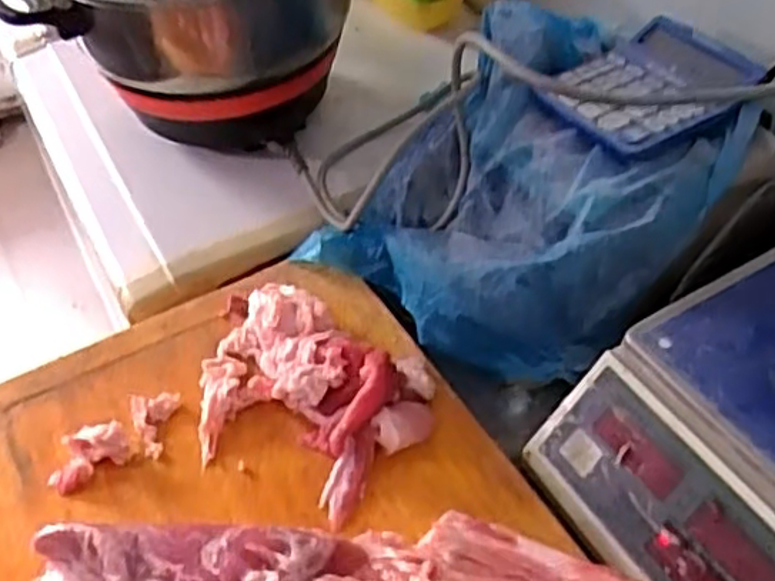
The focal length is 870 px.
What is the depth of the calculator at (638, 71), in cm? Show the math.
Edge pixels: (539, 96), (765, 68)
Real size ≈ 17.7 cm
Size in the image = √((765 - 539)² + (96 - 68)²) = 228 px
Distance = focal length × real size / size in the image = 870 × 17.7 / 228 = 67.5 cm
